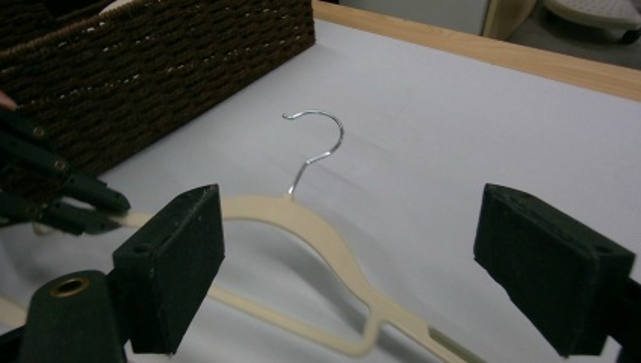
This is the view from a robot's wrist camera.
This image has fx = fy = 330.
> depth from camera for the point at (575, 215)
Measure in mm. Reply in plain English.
230mm, roughly.
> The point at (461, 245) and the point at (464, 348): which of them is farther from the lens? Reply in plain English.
Farther: the point at (461, 245)
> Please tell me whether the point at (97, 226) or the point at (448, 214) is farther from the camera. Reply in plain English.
the point at (448, 214)
